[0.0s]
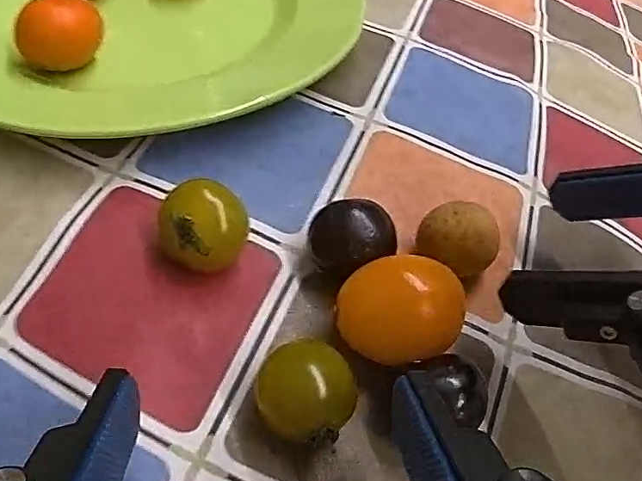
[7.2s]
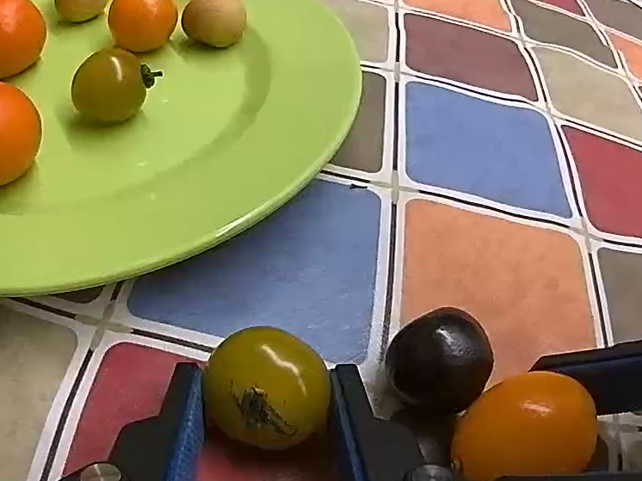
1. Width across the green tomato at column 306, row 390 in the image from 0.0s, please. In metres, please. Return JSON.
{"estimate_m": 0.026}
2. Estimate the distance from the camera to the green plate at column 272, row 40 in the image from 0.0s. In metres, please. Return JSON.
{"estimate_m": 0.237}
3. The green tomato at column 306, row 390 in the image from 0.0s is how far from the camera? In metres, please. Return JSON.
{"estimate_m": 0.128}
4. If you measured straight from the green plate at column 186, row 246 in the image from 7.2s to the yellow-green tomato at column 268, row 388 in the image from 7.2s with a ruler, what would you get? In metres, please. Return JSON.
{"estimate_m": 0.045}
